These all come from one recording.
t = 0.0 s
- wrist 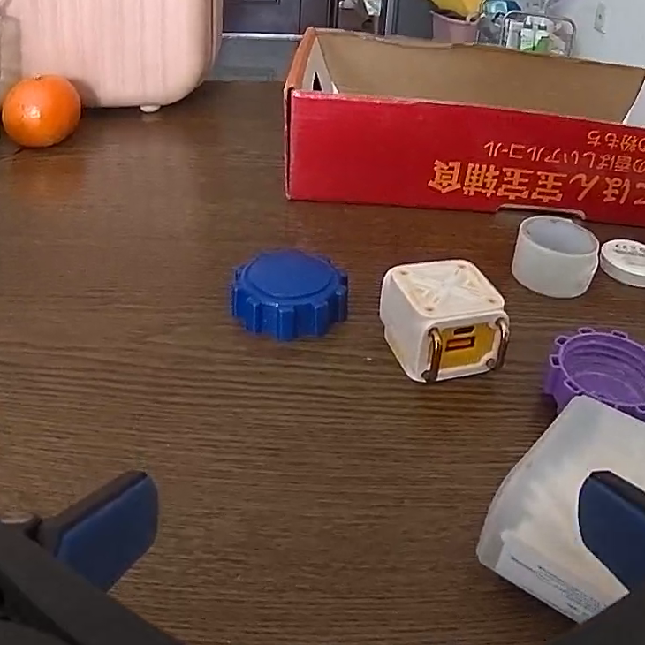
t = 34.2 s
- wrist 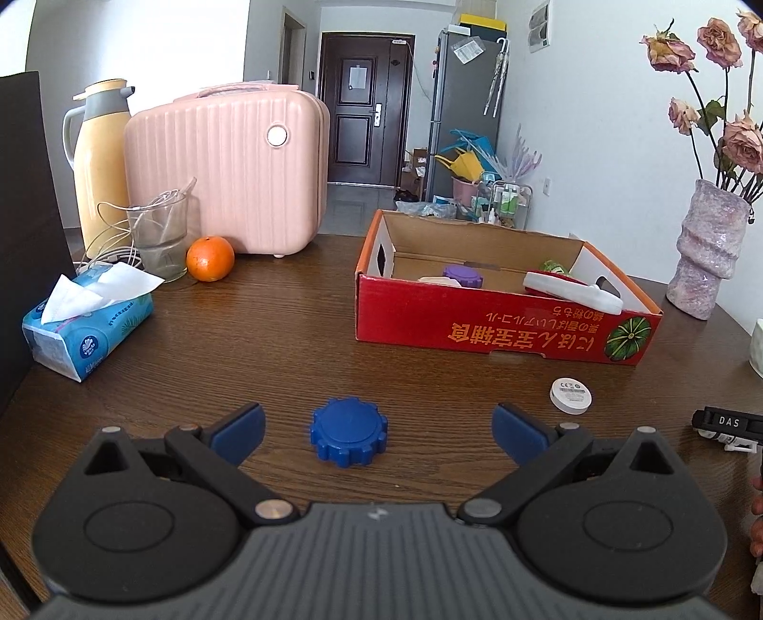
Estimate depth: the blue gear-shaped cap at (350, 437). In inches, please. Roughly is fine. 9
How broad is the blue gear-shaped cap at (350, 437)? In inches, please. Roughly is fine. 2
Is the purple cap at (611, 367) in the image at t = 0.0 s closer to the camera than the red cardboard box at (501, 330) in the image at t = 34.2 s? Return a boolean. True
